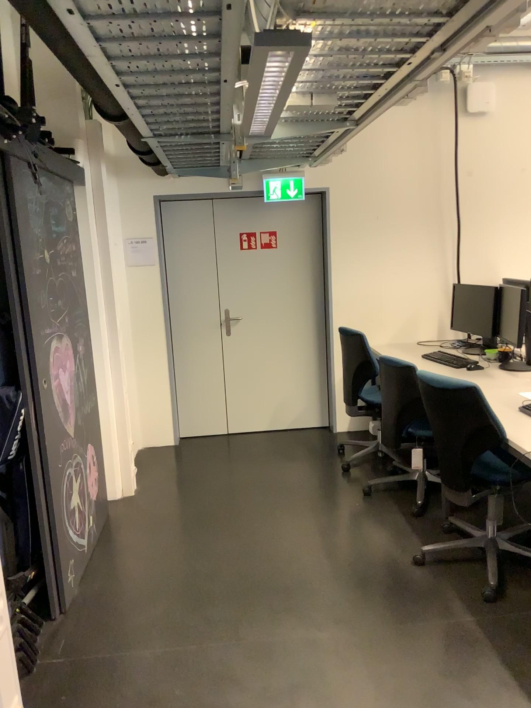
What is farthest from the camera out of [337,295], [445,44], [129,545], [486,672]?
[337,295]

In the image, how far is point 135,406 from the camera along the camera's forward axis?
179 inches

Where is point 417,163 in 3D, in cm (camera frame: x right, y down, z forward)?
(122, -145, 466)

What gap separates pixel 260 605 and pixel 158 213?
3.14 metres

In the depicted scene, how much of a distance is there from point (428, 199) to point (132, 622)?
3.74 meters

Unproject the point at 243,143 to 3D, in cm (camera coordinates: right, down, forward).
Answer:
(-10, -100, 291)

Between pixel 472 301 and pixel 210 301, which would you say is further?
pixel 210 301

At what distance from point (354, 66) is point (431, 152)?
3.01 m

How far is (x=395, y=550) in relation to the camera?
305 cm

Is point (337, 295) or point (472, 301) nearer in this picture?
point (472, 301)

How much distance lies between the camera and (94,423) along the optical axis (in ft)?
11.3

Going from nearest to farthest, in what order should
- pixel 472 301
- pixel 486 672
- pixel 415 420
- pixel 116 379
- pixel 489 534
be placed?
pixel 486 672 < pixel 489 534 < pixel 415 420 < pixel 116 379 < pixel 472 301

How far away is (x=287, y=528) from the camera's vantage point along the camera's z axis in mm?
3342

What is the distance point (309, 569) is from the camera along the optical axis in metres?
2.91

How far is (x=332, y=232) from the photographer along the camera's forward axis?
15.5ft

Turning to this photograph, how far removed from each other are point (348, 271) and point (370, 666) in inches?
124

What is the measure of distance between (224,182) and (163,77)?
109 inches

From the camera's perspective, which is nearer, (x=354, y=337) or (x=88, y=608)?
(x=88, y=608)

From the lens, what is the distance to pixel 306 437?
4941 mm

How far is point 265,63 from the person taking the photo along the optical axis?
5.54ft

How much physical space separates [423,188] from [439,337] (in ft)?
4.02

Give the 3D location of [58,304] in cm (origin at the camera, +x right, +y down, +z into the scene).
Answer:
(-100, -20, 285)

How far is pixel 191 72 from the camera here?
1.74m
